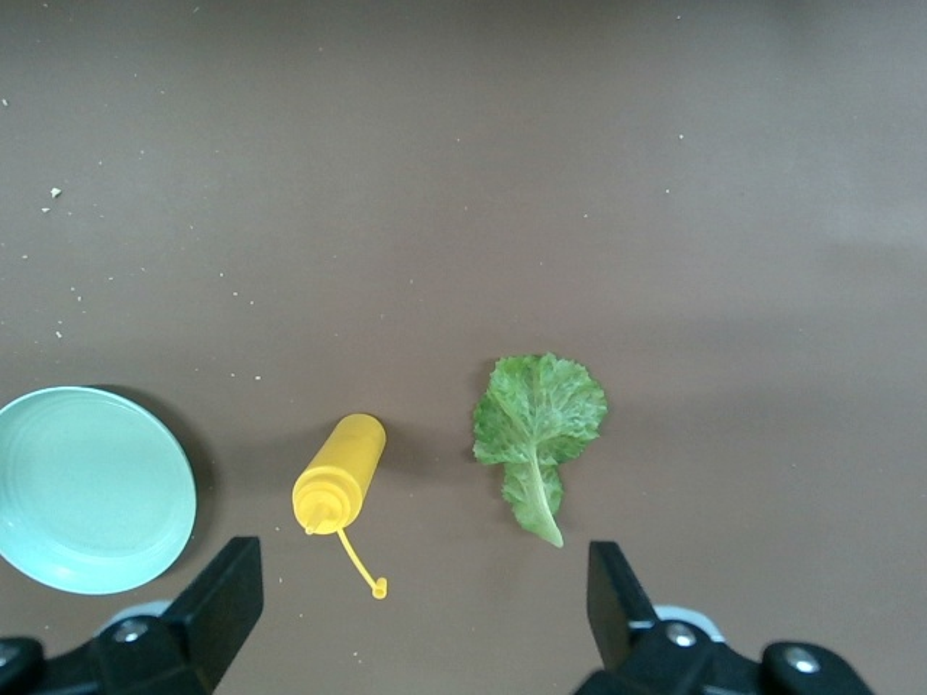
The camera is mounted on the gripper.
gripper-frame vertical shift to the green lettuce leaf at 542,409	3.1 cm down
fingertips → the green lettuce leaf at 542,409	34.0 cm
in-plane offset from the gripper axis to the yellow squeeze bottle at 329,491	7.7 cm left, then 5.6 cm down
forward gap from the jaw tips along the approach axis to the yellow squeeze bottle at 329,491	19.8 cm
